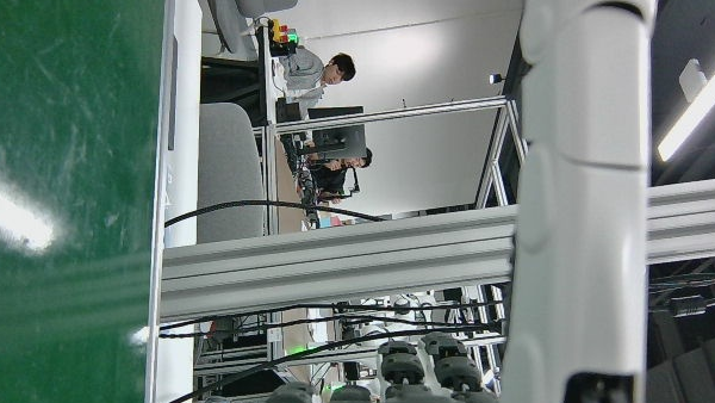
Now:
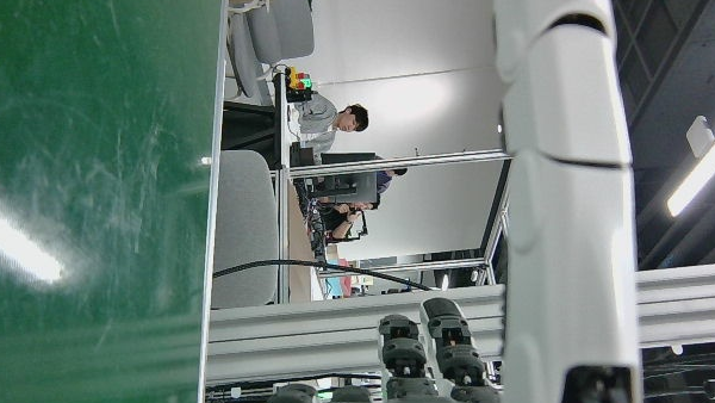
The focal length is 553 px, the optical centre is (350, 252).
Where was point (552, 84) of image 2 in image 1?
moved
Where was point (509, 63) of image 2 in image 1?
moved
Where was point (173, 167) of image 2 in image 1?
[110, 88]
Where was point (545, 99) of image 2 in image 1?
moved
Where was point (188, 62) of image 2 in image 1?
out of view
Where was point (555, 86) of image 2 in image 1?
moved
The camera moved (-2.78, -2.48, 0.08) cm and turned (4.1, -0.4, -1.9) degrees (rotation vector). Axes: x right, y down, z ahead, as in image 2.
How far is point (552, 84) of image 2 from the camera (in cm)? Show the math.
Same point in image 1: it moved, so can't triangulate
Depth ~ 7.6 cm
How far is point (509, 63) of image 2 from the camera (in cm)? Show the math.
Same point in image 1: it moved, so can't triangulate
Depth ~ 8.5 cm
